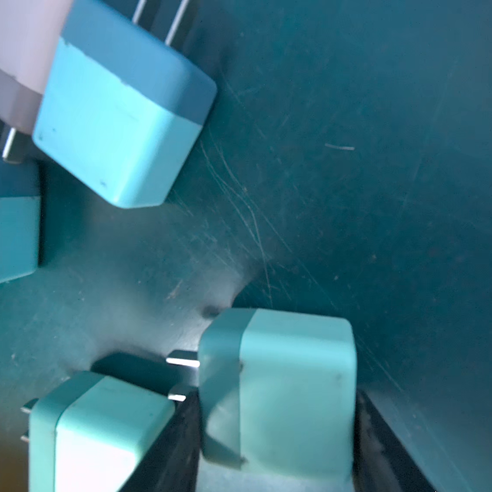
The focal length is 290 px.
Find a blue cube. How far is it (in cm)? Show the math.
Pixel: (128, 98)
Edge pixels: (78, 178), (153, 36)
Apparent span = √((153 - 78)² + (178 - 36)²) = 161 px
Actual span ≈ 4.3 cm
Depth = focal length · actual span / apparent span = 290 · 4.3 / 161 = 7.7 cm
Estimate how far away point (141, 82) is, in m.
0.079
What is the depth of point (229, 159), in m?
0.103
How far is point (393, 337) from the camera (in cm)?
9.7
